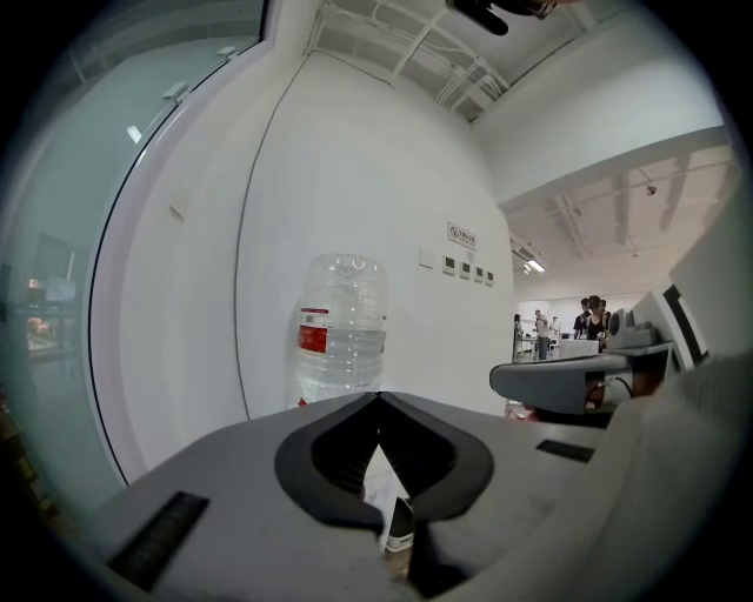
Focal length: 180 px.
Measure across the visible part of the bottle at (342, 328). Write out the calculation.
Actual size ≈ 23.6 cm
Endpoints: (297, 327), (385, 330)
Apparent size = √((385 − 297)² + (330 − 327)²) = 88 px
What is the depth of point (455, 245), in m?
0.976
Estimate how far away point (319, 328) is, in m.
0.408
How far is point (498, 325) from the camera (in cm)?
114.5
